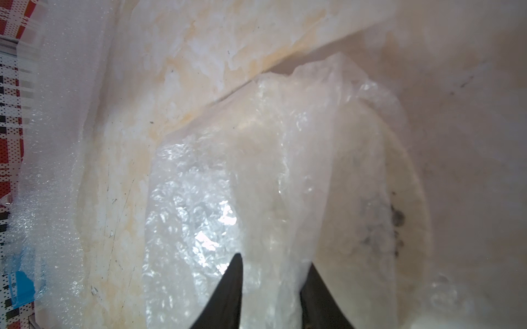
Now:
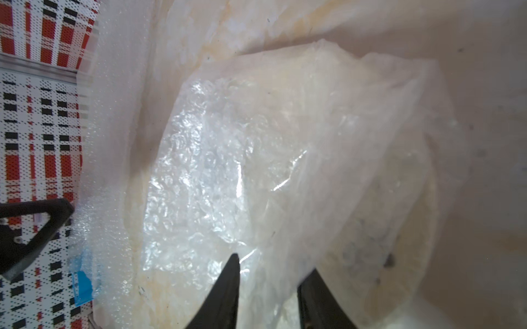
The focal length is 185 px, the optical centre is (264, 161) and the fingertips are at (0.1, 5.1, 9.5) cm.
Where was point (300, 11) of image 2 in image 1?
[255, 53]
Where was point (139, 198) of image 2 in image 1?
[95, 196]
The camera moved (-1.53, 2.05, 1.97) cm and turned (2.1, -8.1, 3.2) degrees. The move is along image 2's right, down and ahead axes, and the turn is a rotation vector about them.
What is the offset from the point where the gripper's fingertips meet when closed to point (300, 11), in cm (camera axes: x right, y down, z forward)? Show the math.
Match in image 1: (255, 53)
Lens distortion: small
Without the rotation = (255, 53) rotated by (-2.1, 8.1, -3.2) degrees = (275, 62)
Parallax in y = 62 - 11 = 51 px
Pixels from centre = 62 - 161 = -99 px
Depth = (focal length * move down - pixels from centre * move ahead) / parallax = (185 * 2.05 - (-99) * 1.97) / 51 = (379.25 - (-195.03)) / 51 = 574.28 / 51 = 11.3 cm
Right of the camera ≈ 2.2 cm
Down from the camera ≈ -8.6 cm
From the fingertips = (right, down, depth) - fingertips = (2.2, -8.6, 11.3) - (0.1, 5.1, 9.5) = (2.1, -13.7, 1.8) cm
Would the fingertips close on that exact spot? no
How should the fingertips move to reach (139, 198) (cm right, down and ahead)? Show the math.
Match in image 1: (95, 196)
Lens distortion: small, but non-square pixels can throw off triangulation
Estimated depth ≈ 28.2 cm
Right of the camera ≈ -19.2 cm
Down from the camera ≈ 5.3 cm
From the fingertips = (right, down, depth) - fingertips = (-19.2, 5.3, 28.2) - (0.1, 5.1, 9.5) = (-19.3, 0.2, 18.7) cm
Would the fingertips close on that exact spot? no
